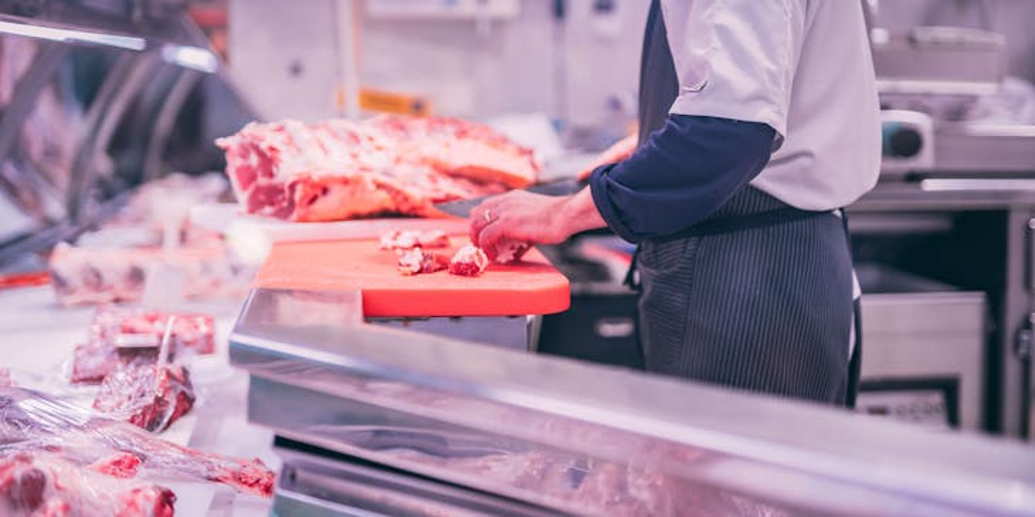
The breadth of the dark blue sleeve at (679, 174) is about 0.13 m.
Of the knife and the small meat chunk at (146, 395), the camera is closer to the small meat chunk.
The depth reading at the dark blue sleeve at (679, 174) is 1.67 m.
